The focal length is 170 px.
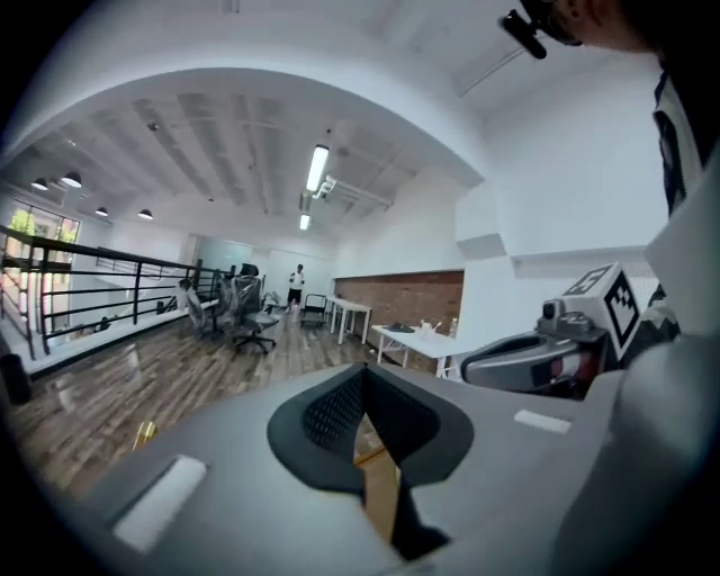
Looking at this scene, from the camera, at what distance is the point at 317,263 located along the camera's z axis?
5.44 meters

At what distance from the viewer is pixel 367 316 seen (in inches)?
135.26

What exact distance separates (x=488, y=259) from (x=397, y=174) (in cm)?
227.0

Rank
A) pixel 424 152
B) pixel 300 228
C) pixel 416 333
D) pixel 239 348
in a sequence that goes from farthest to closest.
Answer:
pixel 300 228
pixel 239 348
pixel 416 333
pixel 424 152

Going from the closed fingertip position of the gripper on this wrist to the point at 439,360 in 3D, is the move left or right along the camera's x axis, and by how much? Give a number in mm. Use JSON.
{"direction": "right", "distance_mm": 487}

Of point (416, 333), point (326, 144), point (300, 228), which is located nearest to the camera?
point (416, 333)

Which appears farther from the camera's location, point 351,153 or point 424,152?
point 351,153

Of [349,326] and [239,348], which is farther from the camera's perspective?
[349,326]

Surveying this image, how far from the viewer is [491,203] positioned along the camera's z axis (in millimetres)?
1078

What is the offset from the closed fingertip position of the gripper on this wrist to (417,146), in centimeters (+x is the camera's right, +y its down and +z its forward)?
(39.8, -104.3, 89.9)

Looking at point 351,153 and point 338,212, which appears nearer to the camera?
point 351,153

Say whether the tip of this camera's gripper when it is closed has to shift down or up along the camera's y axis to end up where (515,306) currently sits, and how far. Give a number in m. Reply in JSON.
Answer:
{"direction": "down", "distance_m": 0.141}

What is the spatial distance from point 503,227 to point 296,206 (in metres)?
5.37

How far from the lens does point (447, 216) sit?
70.25 inches

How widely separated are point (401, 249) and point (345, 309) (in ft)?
5.04

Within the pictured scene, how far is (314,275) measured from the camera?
5.44m

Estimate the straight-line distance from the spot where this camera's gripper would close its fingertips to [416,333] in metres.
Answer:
1.53

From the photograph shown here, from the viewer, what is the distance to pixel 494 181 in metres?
1.08

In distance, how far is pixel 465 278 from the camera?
1435 millimetres

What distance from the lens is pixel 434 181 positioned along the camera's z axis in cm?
203.7

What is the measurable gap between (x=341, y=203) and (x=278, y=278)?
9.927 feet

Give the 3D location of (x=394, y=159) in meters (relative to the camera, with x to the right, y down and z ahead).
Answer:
(0.513, -1.975, 2.342)

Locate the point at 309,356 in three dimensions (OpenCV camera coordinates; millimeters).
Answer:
(-792, 1119, 2399)

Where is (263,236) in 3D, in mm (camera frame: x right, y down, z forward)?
(-3181, -1483, 4956)

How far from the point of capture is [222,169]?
3047 mm

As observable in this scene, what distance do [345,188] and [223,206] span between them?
15.635 ft

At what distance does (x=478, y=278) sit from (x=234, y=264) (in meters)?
6.28
